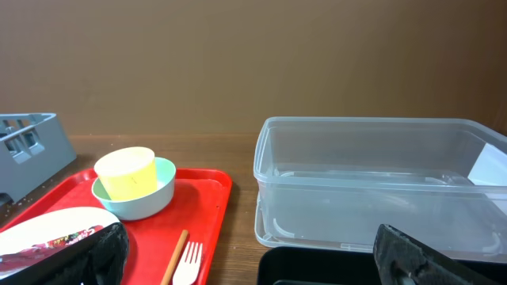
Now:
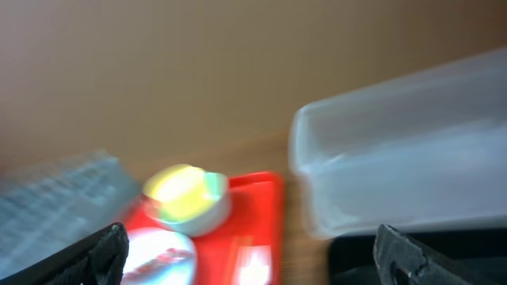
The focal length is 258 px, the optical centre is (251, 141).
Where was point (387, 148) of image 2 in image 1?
[333, 176]
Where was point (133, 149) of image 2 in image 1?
[77, 110]
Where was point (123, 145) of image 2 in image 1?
[67, 103]
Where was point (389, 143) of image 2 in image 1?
[335, 172]
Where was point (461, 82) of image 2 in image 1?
[406, 135]
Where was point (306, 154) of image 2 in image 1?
[261, 163]
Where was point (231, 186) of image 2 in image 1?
[177, 176]
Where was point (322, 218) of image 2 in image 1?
[260, 227]
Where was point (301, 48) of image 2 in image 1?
[280, 62]
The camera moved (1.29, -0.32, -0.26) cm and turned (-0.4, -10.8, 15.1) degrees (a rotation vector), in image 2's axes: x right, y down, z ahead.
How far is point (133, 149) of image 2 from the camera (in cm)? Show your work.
Same point in image 1: (77, 110)
Lens distortion: small
Without the rotation = (77, 110) rotated by (0.4, 10.8, -15.1) degrees = (138, 147)
Disparity in x = 138 - 133 = 5 px, too small to triangulate
Depth: about 71.9 cm
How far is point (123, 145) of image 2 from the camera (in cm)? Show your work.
Same point in image 1: (67, 103)
Lens distortion: small
Without the rotation = (67, 103) rotated by (0.4, 10.8, -15.1) degrees = (129, 143)
Disparity in x = 129 - 123 = 6 px, too small to triangulate
Depth: about 71.5 cm
